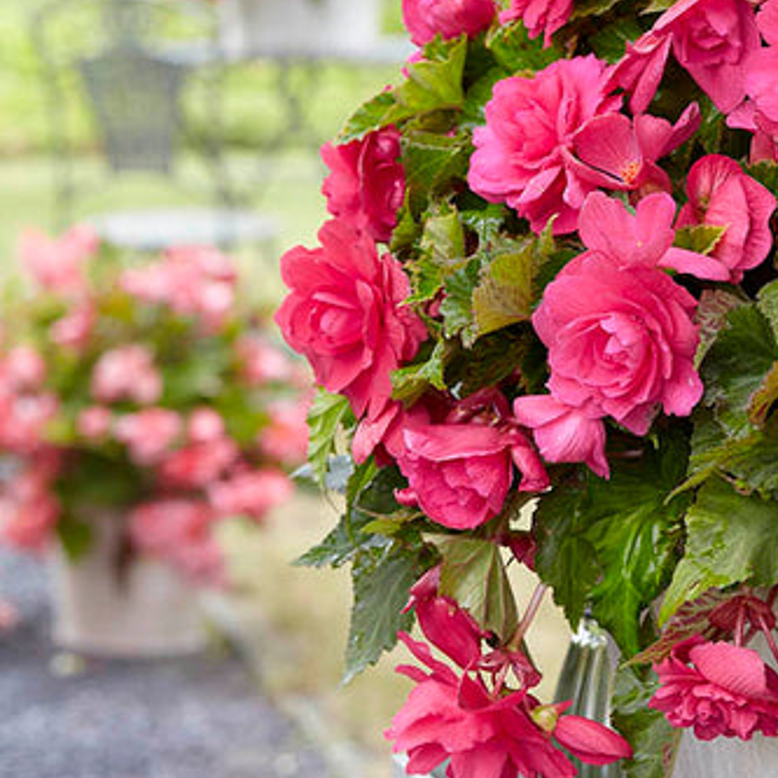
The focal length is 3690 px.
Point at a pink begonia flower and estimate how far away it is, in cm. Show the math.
Pixel: (613, 335)
Edge pixels: (582, 461), (650, 195)
Size in the image = √((650 − 582)² + (461 − 195)²) = 275 px
True size ≈ 11.2 cm
Distance = focal length × true size ÷ size in the image = 3690 × 11.2 ÷ 275 = 150.3 cm
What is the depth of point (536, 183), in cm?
153.5
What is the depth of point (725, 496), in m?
1.51
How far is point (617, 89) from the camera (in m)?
1.56
